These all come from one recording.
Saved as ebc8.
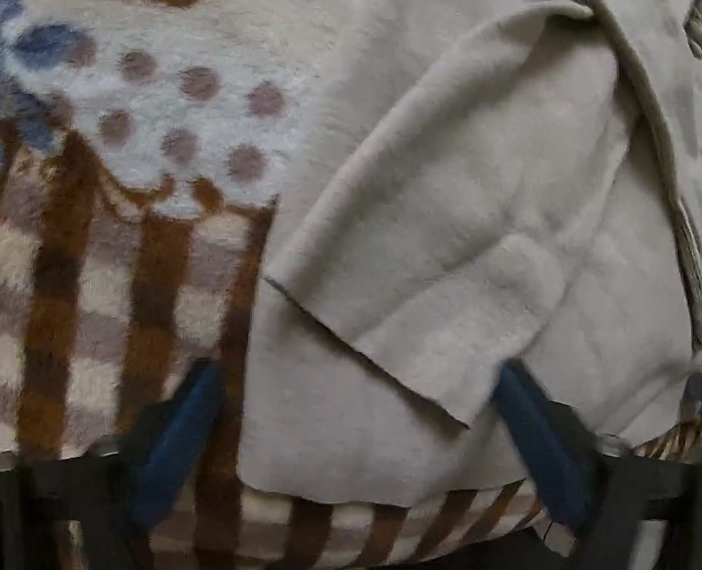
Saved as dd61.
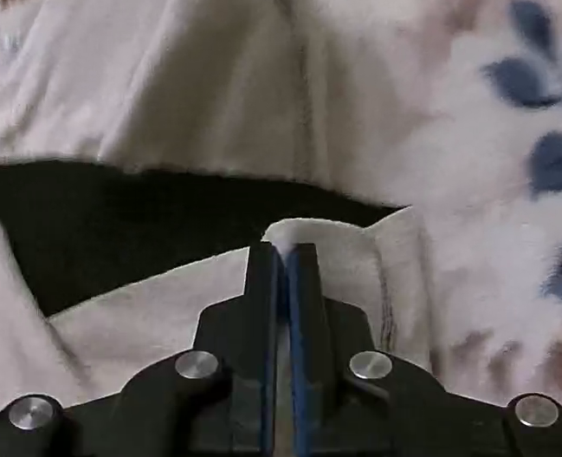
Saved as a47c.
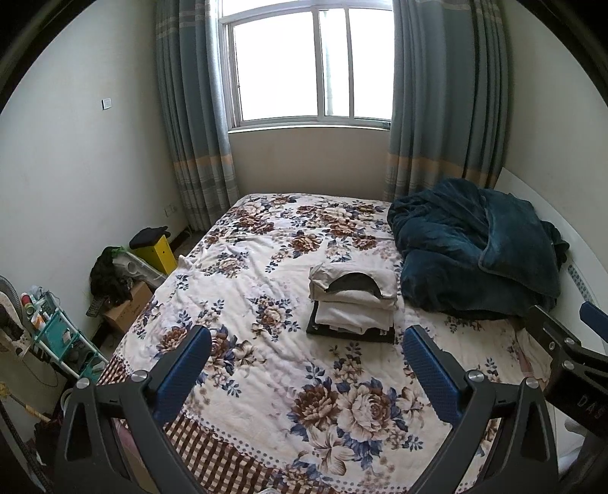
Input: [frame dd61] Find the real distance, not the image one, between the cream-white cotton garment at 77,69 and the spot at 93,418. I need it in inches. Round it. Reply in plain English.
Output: The spot at 93,418 lies at a distance from the cream-white cotton garment at 77,69 of about 7 in.
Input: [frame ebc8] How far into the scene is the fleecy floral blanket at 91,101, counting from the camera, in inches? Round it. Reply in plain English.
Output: From the lens, the fleecy floral blanket at 91,101 is about 3 in away.
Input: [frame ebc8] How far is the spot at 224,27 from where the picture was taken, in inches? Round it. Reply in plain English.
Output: The distance between the lens and the spot at 224,27 is 4 in.
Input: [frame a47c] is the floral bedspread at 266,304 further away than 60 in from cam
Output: no
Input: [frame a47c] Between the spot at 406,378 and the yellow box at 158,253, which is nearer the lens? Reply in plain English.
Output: Looking at the yellow box at 158,253 and the spot at 406,378, the camera sits closer to the spot at 406,378.
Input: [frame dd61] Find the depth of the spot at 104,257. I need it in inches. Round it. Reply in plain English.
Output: The spot at 104,257 sits 8 in from the camera.
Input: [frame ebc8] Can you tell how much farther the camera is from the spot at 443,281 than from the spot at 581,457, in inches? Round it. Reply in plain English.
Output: The distance from the camera to the spot at 443,281 minus the distance to the spot at 581,457 comes out to 2 in.
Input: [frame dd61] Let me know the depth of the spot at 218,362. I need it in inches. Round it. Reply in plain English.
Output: The camera is separated from the spot at 218,362 by 3 in.
